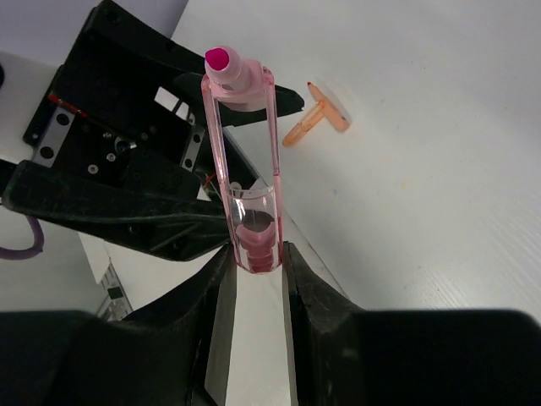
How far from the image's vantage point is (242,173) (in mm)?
513

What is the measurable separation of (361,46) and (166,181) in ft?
1.001

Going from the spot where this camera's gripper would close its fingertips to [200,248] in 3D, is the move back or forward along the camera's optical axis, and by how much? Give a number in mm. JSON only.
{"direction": "forward", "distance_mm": 57}

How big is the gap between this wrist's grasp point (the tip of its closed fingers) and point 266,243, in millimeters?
8

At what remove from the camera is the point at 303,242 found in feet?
1.480

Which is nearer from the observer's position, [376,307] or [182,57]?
[182,57]

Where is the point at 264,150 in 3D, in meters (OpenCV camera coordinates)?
(-0.012, -0.080, 0.491)

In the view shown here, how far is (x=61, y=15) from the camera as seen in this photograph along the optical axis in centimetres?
55.0

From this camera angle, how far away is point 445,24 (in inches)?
13.08

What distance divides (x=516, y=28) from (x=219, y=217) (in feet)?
1.053

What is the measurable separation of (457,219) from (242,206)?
0.912ft

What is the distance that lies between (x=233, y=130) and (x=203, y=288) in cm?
46.4

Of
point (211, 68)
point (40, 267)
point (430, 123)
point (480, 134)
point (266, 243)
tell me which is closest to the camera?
point (211, 68)

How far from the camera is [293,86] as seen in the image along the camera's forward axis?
1.490 ft

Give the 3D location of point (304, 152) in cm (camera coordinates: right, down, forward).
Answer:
(4.4, -7.0, 44.7)

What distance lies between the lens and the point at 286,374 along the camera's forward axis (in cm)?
47.7

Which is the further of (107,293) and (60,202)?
(107,293)

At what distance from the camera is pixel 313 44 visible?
432 mm

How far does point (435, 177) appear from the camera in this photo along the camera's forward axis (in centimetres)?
34.3

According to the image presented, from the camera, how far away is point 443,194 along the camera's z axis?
0.339 meters

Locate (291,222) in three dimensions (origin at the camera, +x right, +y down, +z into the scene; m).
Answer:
(0.026, 0.024, 0.464)

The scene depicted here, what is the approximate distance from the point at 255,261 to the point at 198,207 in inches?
1.81

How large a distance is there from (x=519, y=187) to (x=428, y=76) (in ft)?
0.460

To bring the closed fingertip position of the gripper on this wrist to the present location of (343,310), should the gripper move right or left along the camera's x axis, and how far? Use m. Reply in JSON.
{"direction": "right", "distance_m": 0.021}

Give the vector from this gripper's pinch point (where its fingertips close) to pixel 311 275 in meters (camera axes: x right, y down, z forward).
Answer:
(0.017, 0.002, -0.047)

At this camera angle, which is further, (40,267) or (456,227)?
(40,267)

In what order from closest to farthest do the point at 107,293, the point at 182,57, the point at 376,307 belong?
the point at 182,57
the point at 376,307
the point at 107,293
